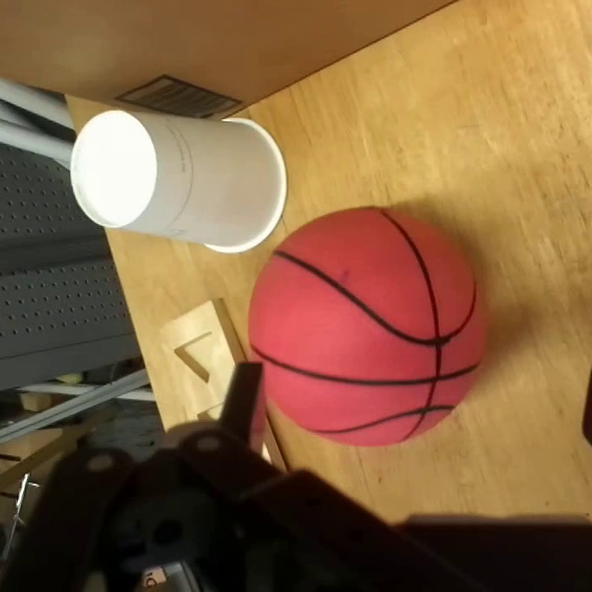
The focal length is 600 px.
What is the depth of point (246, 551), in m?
0.097
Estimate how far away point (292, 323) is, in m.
0.255
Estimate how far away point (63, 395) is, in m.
1.656
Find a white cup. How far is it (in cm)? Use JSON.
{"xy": [177, 178], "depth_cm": 31.0}
